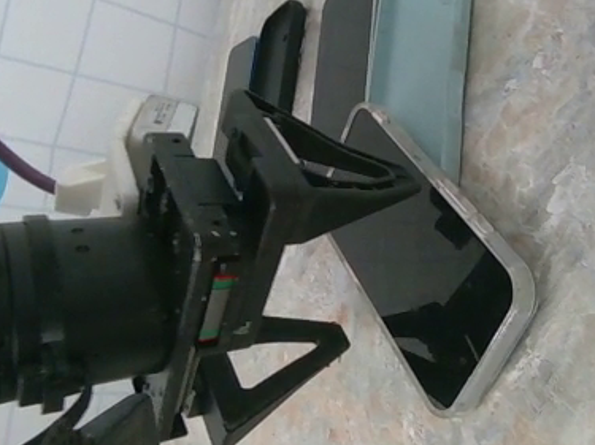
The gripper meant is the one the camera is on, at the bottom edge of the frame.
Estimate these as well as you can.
Prompt: How far forward along the approach axis does the light blue case at (424, 41) sit relative to the gripper's fingertips?
Response: 25.4 cm.

Prompt: How far forward along the approach axis does the dark slab at (343, 57) sit relative to the gripper's fingertips?
Response: 31.0 cm.

Prompt: How far forward along the approach axis does the black case at (275, 57) sit relative to the gripper's fingertips?
Response: 42.5 cm.

Prompt: Side offset from my fingertips to the dark slab at (343, 57)?
Response: Left 2.8 cm.

Prompt: What direction, left or right, puts the gripper in line with the black case at (275, 57)?
Response: Left.

Prompt: pointing at the light blue case at (424, 41): required horizontal and vertical move
Response: Right 1.8 cm, up 0.6 cm.

